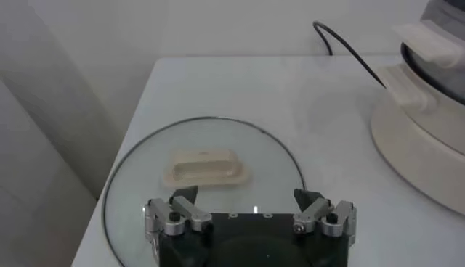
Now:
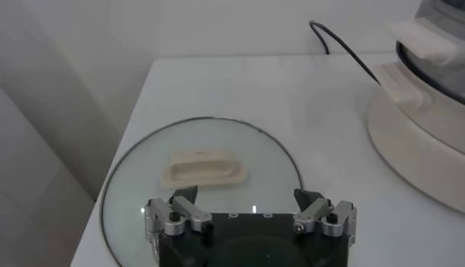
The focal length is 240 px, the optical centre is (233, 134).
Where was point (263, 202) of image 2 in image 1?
[264, 202]
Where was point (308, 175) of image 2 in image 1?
[310, 176]
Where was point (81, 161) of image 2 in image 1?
[83, 160]
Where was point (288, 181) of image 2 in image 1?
[290, 181]
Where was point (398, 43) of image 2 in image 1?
[403, 45]
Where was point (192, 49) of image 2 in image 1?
[195, 49]
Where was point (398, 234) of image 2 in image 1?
[401, 237]
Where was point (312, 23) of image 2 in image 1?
[315, 24]
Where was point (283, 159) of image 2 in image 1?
[286, 161]
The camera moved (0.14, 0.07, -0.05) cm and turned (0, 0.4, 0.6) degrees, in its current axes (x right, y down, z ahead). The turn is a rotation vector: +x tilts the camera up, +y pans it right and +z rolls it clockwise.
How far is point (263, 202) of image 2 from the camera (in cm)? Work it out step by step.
Same point in image 1: (264, 202)
Lens distortion: small
Corrected for the turn = (264, 202) rotated by (0, -0.4, -0.6) degrees = (263, 202)
Shift in x = 263 - 263 = 0 px, too small to triangulate
Depth by eye ≈ 31.5 cm
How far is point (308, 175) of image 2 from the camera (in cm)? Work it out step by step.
Same point in image 1: (310, 176)
Lens distortion: small
Corrected for the turn = (310, 176) rotated by (0, -0.4, -0.6) degrees = (309, 175)
Shift in x = 309 - 308 = 1 px, too small to triangulate
Depth by eye ≈ 34.9 cm
